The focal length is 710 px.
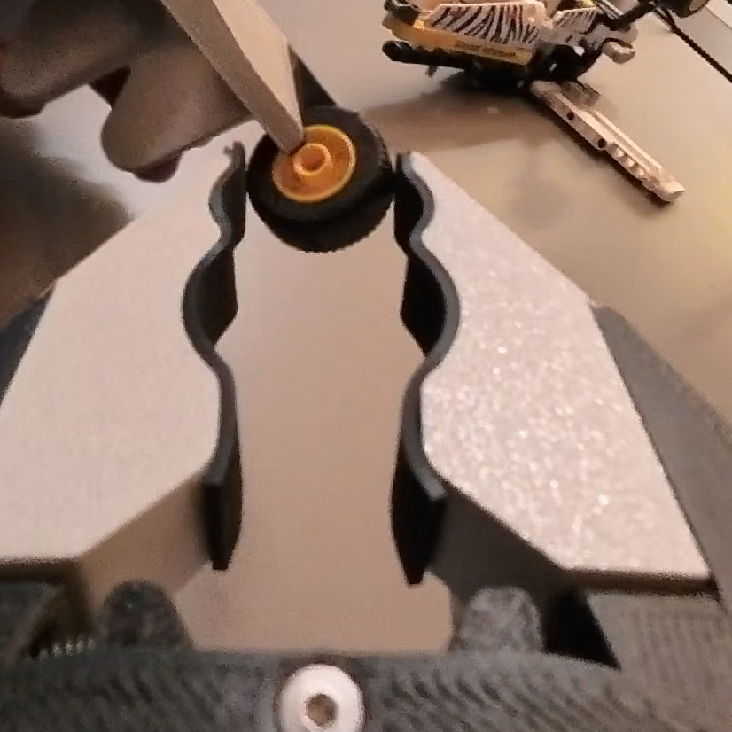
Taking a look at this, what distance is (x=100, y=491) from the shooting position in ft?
0.235

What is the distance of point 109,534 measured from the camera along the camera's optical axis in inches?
2.69

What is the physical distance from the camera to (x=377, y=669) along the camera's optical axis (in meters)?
0.058

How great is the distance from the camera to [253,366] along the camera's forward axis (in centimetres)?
22.8

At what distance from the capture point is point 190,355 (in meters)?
0.085

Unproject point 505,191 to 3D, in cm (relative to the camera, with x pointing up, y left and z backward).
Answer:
(8.6, -6.7, -34.1)

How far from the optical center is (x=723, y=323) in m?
0.347

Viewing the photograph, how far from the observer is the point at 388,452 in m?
0.232

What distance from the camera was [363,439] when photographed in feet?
0.756

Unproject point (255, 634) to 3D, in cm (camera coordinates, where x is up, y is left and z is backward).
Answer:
(-6.2, 2.8, -18.8)

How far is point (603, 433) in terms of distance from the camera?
8.0 cm

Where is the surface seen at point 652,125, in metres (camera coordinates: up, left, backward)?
(0.158, -0.185, -0.453)
